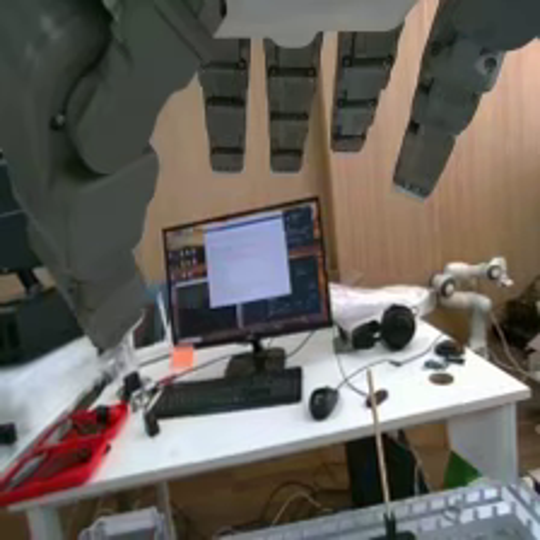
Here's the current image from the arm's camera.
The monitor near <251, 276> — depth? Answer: The camera is 109.7 centimetres from the monitor near <251, 276>.
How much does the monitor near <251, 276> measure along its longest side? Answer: Best guess, 52.9 centimetres.
